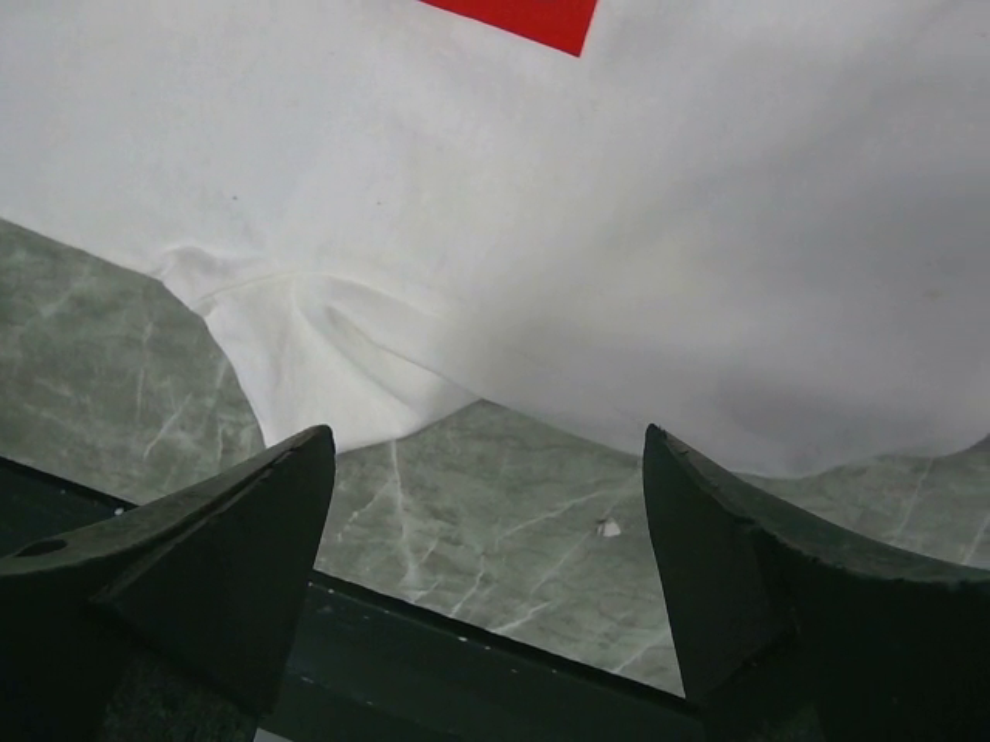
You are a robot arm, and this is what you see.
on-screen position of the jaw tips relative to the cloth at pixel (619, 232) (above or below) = below
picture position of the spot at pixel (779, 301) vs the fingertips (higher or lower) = higher
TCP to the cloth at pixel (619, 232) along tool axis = 7 cm
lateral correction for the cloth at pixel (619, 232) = right by 4 cm
